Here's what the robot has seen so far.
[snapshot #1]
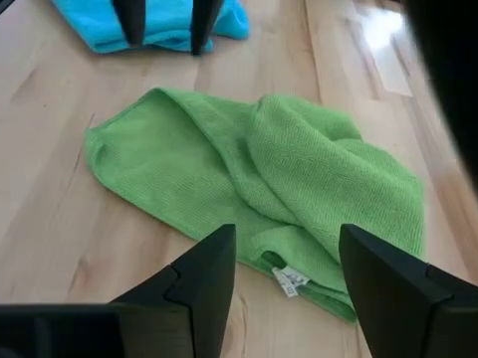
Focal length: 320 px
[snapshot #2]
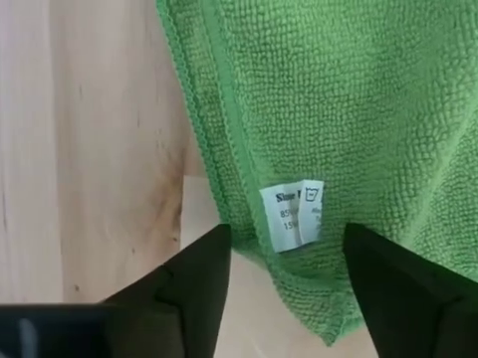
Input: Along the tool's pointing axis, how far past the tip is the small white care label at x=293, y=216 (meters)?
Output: 0.009 metres.
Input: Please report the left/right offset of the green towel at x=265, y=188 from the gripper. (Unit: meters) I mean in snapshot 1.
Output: 0.008 metres left.
